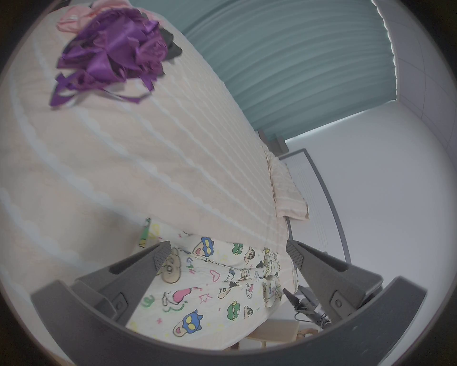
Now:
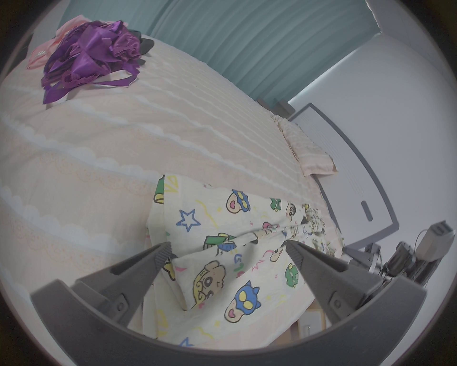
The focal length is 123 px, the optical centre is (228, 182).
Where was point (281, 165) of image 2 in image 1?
[256, 208]
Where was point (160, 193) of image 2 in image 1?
[144, 239]
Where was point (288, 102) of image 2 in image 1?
[285, 141]
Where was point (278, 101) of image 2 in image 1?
[277, 137]
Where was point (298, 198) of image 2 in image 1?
[261, 242]
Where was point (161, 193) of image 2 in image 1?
[145, 239]
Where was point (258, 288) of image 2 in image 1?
[202, 316]
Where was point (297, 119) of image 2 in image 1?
[288, 159]
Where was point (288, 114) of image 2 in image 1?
[281, 152]
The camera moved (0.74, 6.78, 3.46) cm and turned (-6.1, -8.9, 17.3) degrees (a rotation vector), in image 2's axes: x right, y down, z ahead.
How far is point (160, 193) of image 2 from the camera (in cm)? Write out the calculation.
In image 1: (144, 239)
Lens distortion: too large to triangulate
Depth by eye ~ 11.2 cm
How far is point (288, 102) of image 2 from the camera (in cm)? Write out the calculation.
In image 1: (285, 141)
Lens distortion: too large to triangulate
Depth by eye ~ 139.4 cm
